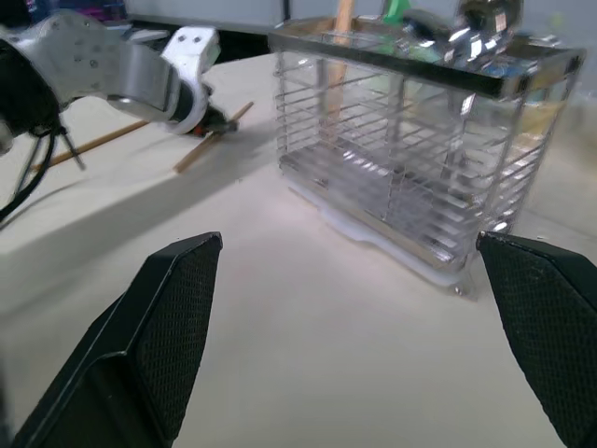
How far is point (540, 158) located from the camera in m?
0.25

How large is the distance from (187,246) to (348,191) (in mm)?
227

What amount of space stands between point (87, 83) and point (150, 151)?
193 millimetres

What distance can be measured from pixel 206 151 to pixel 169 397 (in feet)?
1.38

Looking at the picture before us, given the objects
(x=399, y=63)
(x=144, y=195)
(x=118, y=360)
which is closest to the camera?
(x=118, y=360)

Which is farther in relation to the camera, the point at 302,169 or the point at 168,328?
the point at 302,169

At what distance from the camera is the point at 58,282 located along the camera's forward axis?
271 millimetres

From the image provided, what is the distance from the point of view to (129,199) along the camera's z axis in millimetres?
368

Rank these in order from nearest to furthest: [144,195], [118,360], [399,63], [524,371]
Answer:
[118,360], [524,371], [399,63], [144,195]

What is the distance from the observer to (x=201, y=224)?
331 mm

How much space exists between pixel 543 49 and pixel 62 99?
31.7 cm

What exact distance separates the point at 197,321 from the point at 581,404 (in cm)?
7.5

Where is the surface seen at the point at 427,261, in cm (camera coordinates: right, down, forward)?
(9.5, 2.6, 25.9)

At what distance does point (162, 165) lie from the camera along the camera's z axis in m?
0.43

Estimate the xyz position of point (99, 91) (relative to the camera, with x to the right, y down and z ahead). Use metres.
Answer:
(-0.154, -0.105, 0.285)

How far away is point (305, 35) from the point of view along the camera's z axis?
12.36 inches

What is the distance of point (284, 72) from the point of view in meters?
0.31

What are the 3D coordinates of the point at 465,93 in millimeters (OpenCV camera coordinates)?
(85, -65, 181)

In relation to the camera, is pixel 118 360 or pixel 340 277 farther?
pixel 340 277

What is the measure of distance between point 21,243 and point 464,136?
0.35 m

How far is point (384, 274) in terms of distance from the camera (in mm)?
271

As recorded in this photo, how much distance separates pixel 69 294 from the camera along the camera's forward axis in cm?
26.1

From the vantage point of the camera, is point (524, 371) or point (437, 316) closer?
point (524, 371)
